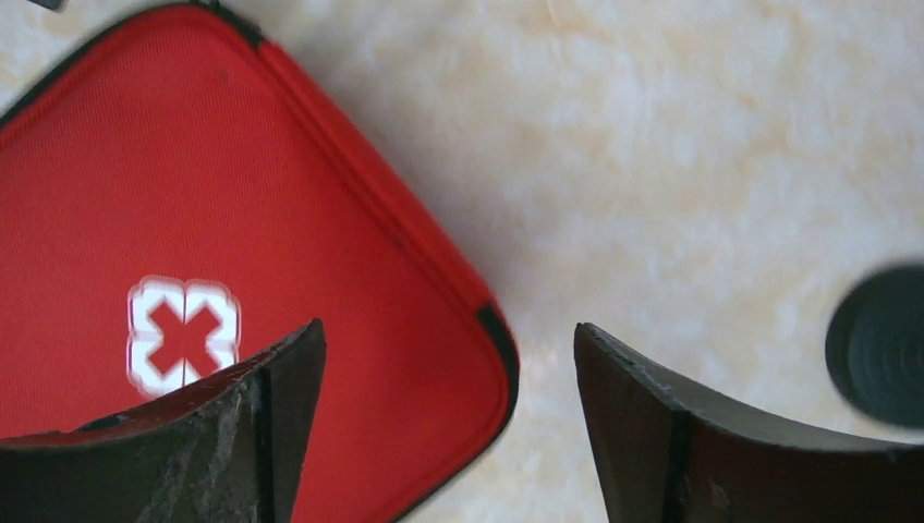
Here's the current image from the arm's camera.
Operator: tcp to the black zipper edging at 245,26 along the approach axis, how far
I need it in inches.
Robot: 5.4 inches.
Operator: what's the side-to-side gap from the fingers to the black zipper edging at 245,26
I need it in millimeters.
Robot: 93 millimeters to the left.
